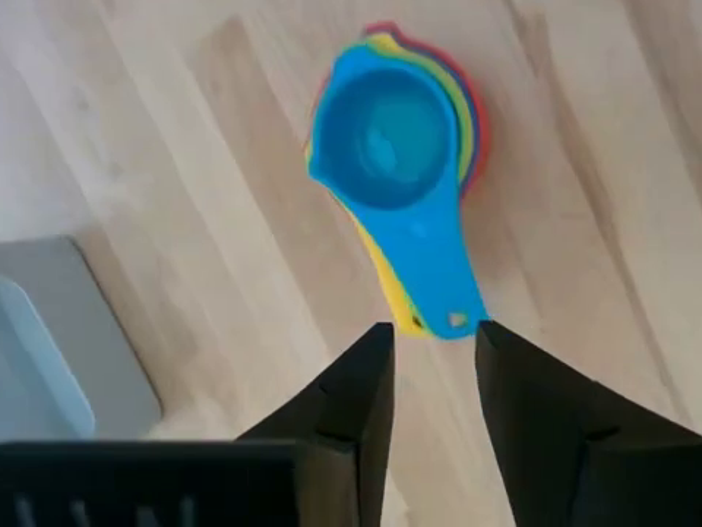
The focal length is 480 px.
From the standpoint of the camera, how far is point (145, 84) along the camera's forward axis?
336 mm

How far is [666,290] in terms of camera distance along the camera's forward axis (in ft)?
0.757

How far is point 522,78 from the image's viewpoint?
0.775 feet

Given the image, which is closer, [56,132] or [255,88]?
[255,88]

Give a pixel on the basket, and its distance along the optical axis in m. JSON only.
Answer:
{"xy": [9, 365], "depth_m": 0.448}

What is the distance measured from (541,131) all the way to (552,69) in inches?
1.18

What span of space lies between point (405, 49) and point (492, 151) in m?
0.078

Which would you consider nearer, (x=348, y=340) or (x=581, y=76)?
(x=581, y=76)

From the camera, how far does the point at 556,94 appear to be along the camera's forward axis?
0.232 m

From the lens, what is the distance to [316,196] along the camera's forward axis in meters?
0.302

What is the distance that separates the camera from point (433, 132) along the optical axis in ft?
0.667

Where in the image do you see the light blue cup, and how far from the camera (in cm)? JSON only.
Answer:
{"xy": [389, 138], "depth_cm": 21.6}

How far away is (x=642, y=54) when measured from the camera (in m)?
0.212

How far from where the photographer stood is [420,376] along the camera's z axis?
30.2 centimetres

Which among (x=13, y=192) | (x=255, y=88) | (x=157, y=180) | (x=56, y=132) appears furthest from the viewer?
(x=13, y=192)

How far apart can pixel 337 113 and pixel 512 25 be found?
0.105 meters

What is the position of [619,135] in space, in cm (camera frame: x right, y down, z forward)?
(13.3, -6.4, 22.4)

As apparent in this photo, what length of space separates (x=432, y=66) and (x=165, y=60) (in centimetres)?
20.8

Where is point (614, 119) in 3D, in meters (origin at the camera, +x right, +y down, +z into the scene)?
(0.131, -0.071, 0.223)
